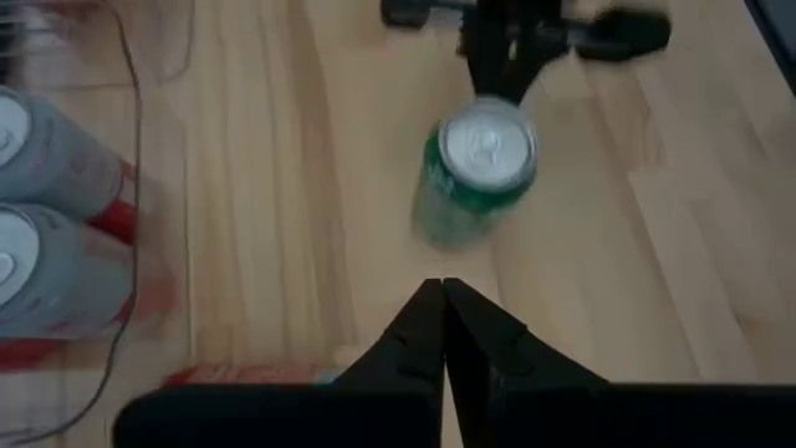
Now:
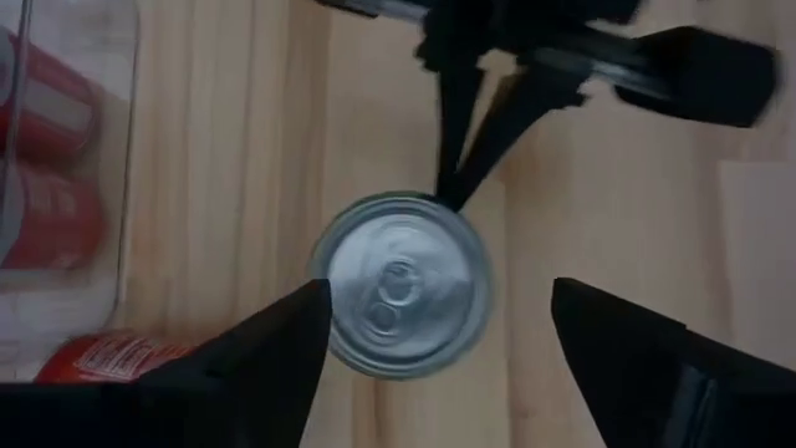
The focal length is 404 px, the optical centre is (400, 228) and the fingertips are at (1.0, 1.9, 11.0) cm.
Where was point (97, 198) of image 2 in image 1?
[166, 266]
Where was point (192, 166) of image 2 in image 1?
[238, 231]
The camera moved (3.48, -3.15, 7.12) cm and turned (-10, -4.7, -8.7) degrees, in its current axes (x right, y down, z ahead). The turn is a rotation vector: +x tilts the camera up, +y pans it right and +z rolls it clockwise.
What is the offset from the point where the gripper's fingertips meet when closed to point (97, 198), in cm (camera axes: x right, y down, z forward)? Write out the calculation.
In image 1: (166, 266)
Lens distortion: small
Without the rotation = (166, 266) rotated by (10, 4.7, 8.7) degrees = (209, 163)
Shift in x = 209 − 97 = 112 px
Pixels from centre = 209 − 400 = -191 px
Depth = (focal length × move right − pixels from centre × move ahead) / shift = (404 × 3.48 − (-191) × 7.12) / 112 = (1405.92 − (-1359.92)) / 112 = 2765.84 / 112 = 24.7 cm
Right of the camera ≈ -18.8 cm
Down from the camera ≈ -1.8 cm
From the fingertips = (right, down, depth) − fingertips = (-18.8, -1.8, 24.7) − (1.0, 1.9, 11.0) = (-19.8, -3.7, 13.7) cm
If I closed now, would that point be between the fingertips? no
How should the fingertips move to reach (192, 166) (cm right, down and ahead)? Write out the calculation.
In image 1: (238, 231)
Lens distortion: small
Without the rotation = (238, 231) rotated by (10, 4.7, 8.7) degrees = (279, 139)
Shift in x = 279 − 192 = 87 px
Pixels from centre = 279 − 400 = -121 px
Depth = (focal length × move right − pixels from centre × move ahead) / shift = (404 × 3.48 − (-121) × 7.12) / 87 = (1405.92 − (-861.52)) / 87 = 2267.44 / 87 = 26.1 cm
Right of the camera ≈ -13.6 cm
Down from the camera ≈ -4.0 cm
From the fingertips = (right, down, depth) − fingertips = (-13.6, -4.0, 26.1) − (1.0, 1.9, 11.0) = (-14.6, -5.9, 15.1) cm
If I closed now, would that point be between the fingertips? no
